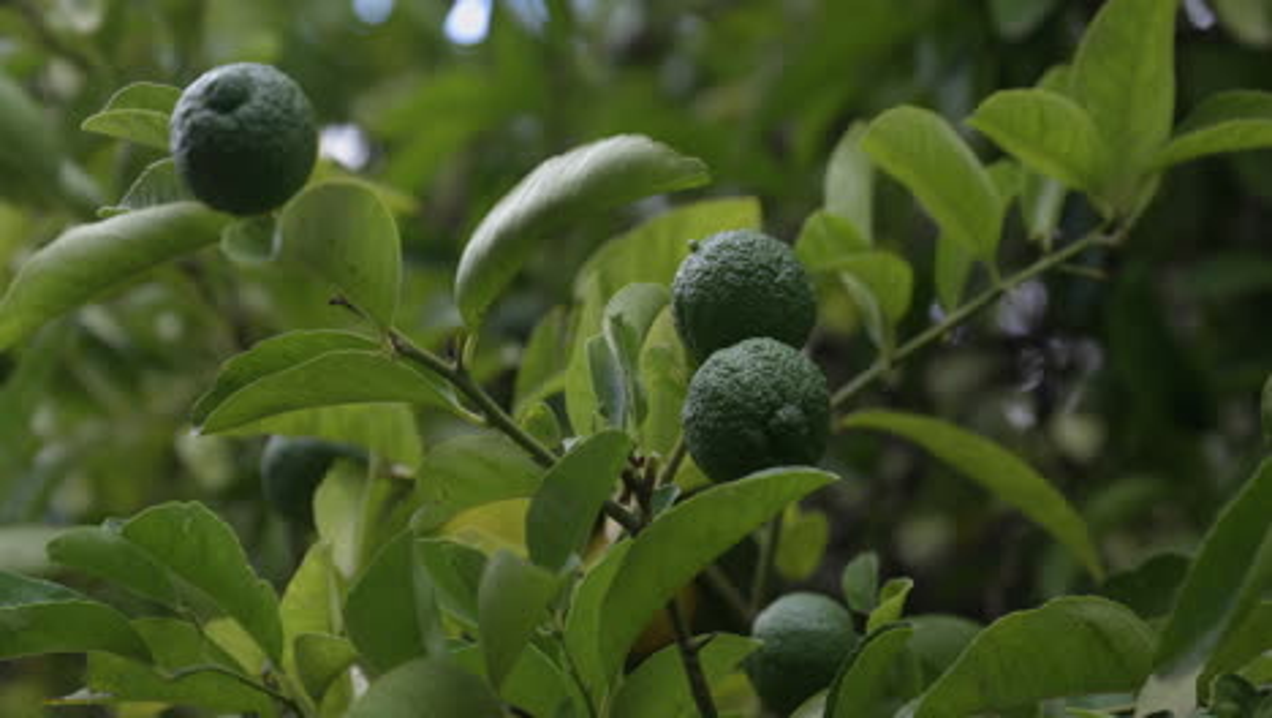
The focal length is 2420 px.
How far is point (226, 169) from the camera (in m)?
0.700
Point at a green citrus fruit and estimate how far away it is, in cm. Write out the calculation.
Location: (243, 137)
Edges: (235, 66), (254, 213)
Apparent size = sqrt((254 - 235)^2 + (213 - 66)^2) = 148 px
Physical size ≈ 4.3 cm
Distance = focal length * physical size / apparent size = 2420 * 4.3 / 148 = 70.3 cm
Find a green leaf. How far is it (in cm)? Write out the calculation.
Location: (327, 390)
Edges: (205, 406), (447, 384)
Apparent size = sqrt((447 - 205)^2 + (406 - 384)^2) = 243 px
Physical size ≈ 7.0 cm
Distance = focal length * physical size / apparent size = 2420 * 7.0 / 243 = 69.7 cm
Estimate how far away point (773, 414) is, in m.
0.688
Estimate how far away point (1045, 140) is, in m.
0.794
